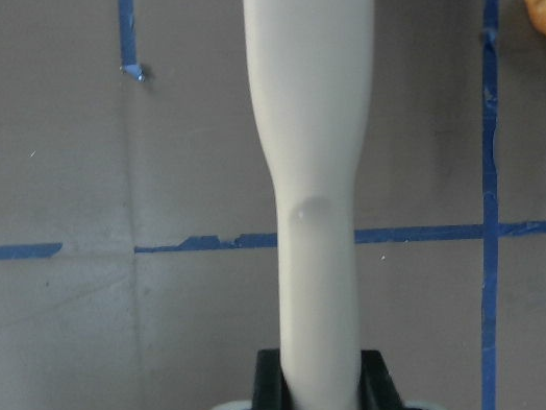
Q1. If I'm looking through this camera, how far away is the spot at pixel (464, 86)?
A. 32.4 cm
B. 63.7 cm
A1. A.

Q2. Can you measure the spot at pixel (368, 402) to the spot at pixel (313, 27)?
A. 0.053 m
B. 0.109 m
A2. B.

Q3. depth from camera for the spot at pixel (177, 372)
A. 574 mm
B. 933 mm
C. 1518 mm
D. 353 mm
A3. D.

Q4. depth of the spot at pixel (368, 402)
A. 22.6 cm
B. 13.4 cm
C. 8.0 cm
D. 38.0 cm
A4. B.

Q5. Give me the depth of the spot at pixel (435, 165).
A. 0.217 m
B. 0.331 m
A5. B.

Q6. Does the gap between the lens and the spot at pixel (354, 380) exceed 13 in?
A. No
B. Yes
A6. A.

